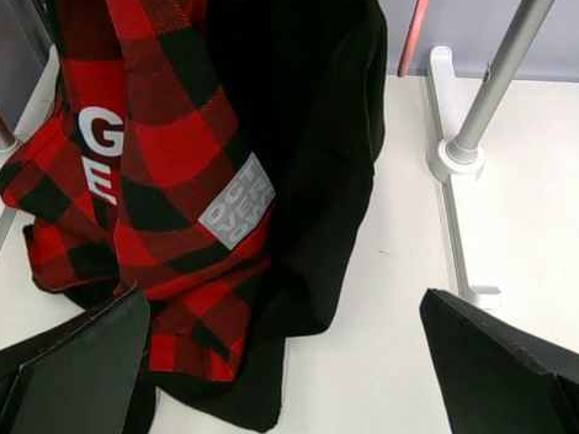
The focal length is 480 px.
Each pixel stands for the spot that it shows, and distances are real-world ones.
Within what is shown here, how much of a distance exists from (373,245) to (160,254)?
0.899 feet

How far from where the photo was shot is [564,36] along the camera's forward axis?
2.074 ft

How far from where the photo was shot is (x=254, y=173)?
0.935ft

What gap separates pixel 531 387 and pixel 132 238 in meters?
0.24

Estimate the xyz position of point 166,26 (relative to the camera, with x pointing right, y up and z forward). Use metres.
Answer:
(-0.043, 0.067, 0.172)

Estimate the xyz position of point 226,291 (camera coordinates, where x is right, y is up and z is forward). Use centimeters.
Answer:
(-5.6, -6.6, 42.2)

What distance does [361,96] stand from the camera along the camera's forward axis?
0.652 feet

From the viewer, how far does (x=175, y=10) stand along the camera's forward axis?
0.552ft

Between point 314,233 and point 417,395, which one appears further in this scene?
point 417,395

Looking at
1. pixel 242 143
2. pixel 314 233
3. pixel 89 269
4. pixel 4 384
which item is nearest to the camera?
pixel 4 384

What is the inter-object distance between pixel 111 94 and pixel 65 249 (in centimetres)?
19.3

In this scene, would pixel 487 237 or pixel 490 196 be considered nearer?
pixel 487 237

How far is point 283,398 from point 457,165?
0.31 metres

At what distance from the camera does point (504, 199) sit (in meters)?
0.55

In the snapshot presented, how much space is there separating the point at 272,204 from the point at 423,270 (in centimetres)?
22.1

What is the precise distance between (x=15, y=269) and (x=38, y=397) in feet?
1.51

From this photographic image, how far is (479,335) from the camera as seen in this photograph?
0.351 ft

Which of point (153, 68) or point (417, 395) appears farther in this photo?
point (417, 395)

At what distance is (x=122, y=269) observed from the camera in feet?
1.02

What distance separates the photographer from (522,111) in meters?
0.63

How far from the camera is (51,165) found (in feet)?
1.34

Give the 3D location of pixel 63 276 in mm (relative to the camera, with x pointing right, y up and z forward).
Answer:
(-191, -51, 404)

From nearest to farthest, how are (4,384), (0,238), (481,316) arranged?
(4,384) → (481,316) → (0,238)
